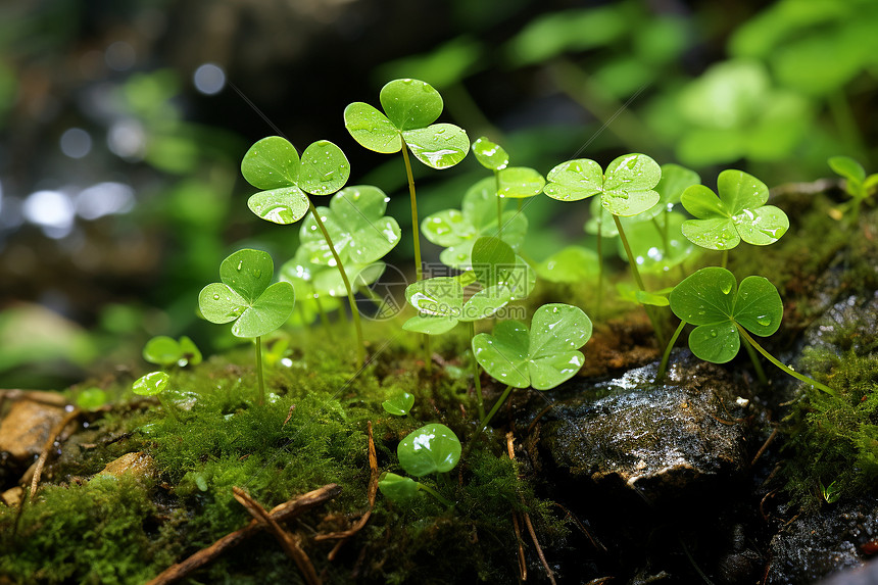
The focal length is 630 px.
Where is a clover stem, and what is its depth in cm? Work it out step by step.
Pixel: (417, 241)
Endpoints: (404, 143), (429, 370)
Size in the image = √((429 − 404)² + (370 − 143)²) = 228 px
True size ≈ 5.1 cm
Distance = focal length × true size / size in the image = 630 × 5.1 / 228 = 14.1 cm
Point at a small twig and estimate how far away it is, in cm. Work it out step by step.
Pixel: (246, 533)
Endpoints: (146, 584), (340, 486)
Size in the image = √((340 − 146)² + (584 − 486)²) = 217 px
True size ≈ 3.9 cm
Distance = focal length × true size / size in the image = 630 × 3.9 / 217 = 11.3 cm
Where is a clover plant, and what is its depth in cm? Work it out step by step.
Pixel: (296, 189)
Endpoints: (272, 136), (363, 362)
Size in the image = √((363 − 272)² + (362 − 136)²) = 244 px
True size ≈ 5.0 cm
Distance = focal length × true size / size in the image = 630 × 5.0 / 244 = 12.9 cm
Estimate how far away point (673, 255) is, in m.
0.153
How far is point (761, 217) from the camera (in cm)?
13.0
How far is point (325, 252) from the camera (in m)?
0.148
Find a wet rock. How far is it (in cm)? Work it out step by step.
Pixel: (649, 431)
Endpoints: (541, 439), (741, 425)
Size in the image = √((741 − 541)² + (439 − 425)²) = 200 px
True size ≈ 4.1 cm
Distance = focal length × true size / size in the image = 630 × 4.1 / 200 = 12.9 cm
